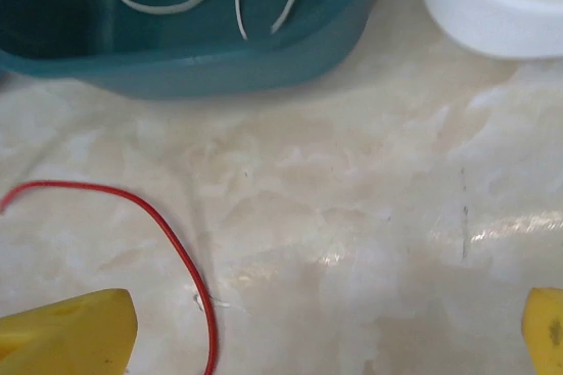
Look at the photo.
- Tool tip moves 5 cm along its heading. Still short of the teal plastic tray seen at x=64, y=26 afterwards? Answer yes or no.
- Yes
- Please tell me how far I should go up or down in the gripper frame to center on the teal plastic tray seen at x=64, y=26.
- Up by 4.7 cm
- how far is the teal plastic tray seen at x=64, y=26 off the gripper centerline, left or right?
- Left by 12.4 cm
